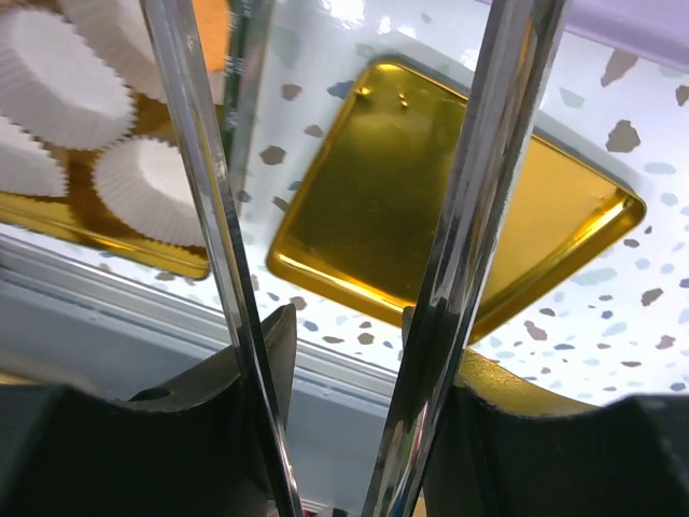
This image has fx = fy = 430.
Horizontally, the purple tray located at (649, 29) is offset from the gripper to the right.
The camera sees the purple tray located at (649, 29) at a depth of 17.3 centimeters.
